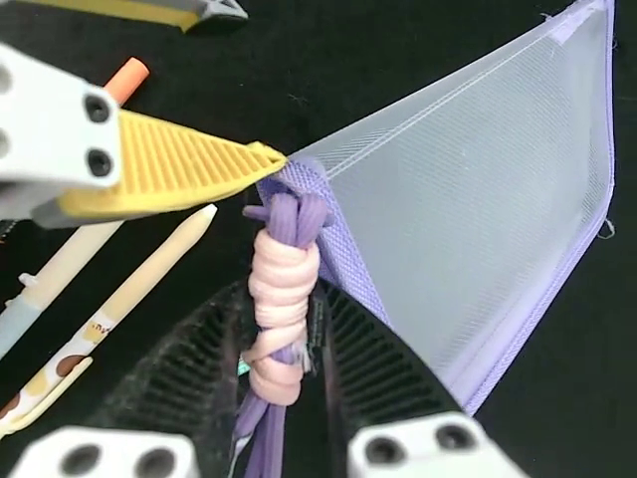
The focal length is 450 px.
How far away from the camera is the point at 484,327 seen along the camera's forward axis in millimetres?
262

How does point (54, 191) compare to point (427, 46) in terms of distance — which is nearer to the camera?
point (54, 191)

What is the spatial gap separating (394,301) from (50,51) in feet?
0.66

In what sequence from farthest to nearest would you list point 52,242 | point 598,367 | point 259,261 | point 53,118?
point 598,367, point 52,242, point 259,261, point 53,118

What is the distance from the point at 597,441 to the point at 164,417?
1.049 feet

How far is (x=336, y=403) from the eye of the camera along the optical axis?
0.09 metres

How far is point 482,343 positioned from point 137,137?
0.740 feet

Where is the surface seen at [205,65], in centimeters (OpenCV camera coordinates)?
(-5.1, -8.1, 21.6)

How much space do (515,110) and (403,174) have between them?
8.4 cm

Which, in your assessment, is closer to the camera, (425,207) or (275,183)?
(275,183)

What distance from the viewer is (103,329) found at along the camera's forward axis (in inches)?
8.08

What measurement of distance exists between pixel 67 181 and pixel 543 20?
0.28 metres

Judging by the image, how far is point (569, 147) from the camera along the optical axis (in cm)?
27.7

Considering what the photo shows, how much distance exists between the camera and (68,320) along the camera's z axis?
0.679 ft

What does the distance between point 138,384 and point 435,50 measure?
0.23 metres

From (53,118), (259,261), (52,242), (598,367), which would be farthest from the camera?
(598,367)

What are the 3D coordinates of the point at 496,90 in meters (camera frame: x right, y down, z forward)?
(0.104, -0.082, 0.256)

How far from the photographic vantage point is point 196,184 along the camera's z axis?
11.0cm

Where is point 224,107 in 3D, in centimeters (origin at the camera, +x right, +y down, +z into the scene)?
(-4.3, -6.2, 22.0)

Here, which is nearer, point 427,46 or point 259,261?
point 259,261

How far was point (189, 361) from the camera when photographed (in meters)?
0.10

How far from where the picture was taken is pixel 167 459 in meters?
0.07

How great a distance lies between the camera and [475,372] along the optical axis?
25.2 cm
